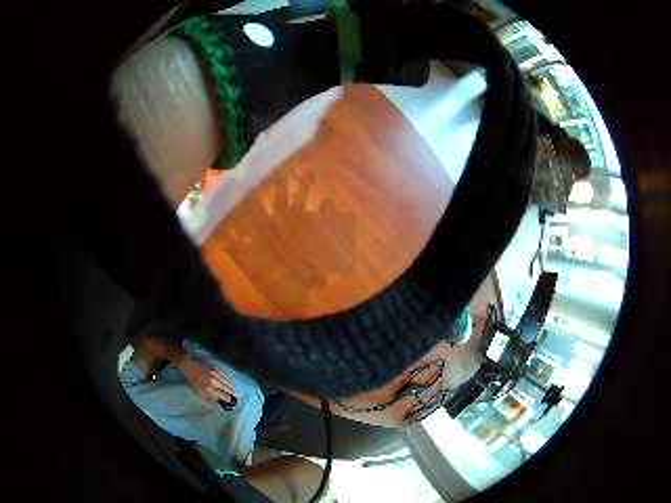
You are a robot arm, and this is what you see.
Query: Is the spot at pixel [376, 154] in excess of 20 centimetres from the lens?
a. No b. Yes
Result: b
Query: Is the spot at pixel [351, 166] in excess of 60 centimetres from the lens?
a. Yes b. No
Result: b
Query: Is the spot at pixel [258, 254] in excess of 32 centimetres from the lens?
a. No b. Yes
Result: a
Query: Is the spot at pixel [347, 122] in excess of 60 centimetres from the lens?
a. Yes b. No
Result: b
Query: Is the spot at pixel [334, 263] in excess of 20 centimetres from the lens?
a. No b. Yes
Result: b
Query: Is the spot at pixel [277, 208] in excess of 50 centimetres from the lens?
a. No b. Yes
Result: a
